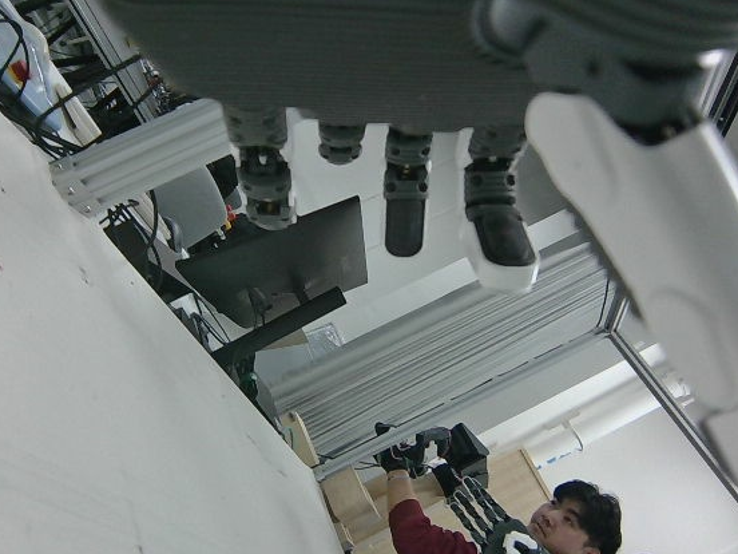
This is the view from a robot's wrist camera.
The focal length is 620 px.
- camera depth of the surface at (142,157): 604 millimetres
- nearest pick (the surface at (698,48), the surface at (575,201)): the surface at (698,48)
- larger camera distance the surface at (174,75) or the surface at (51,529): the surface at (51,529)
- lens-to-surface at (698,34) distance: 63 millimetres
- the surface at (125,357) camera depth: 572 millimetres
